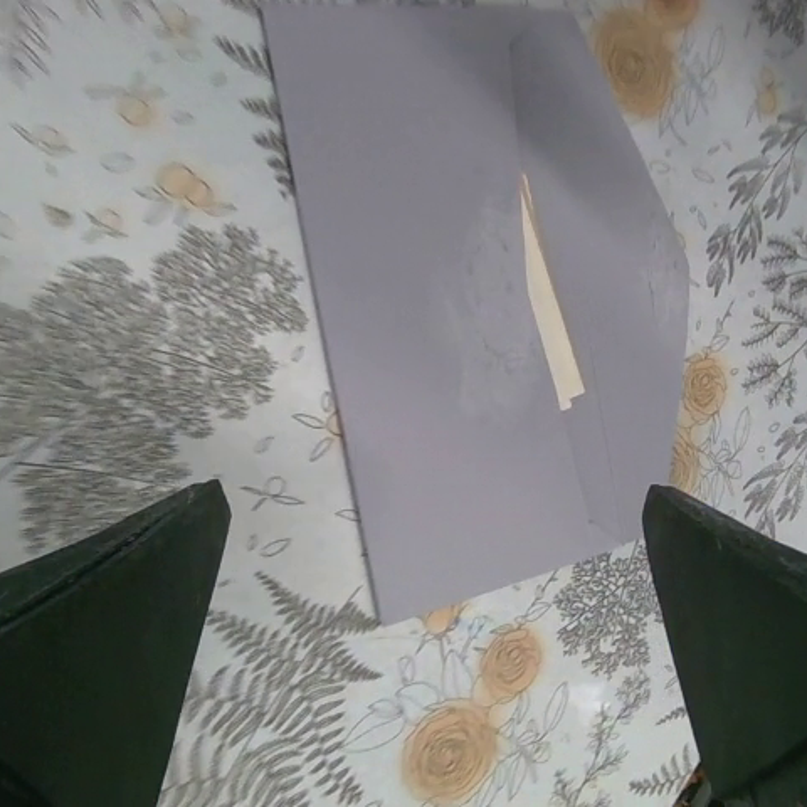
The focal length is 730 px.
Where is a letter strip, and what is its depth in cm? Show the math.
Location: (550, 320)
Edges: (521, 214), (572, 400)
Span in pixels = √((572 − 521)² + (400 − 214)²) = 193 px
Actual span ≈ 7.7 cm
Distance from the camera = focal length × actual span / span in pixels = 730 × 7.7 / 193 = 29.1 cm
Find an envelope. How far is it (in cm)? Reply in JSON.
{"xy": [446, 236], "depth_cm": 27.0}
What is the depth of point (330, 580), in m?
0.255
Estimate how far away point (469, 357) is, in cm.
27.4
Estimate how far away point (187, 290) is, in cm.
23.4
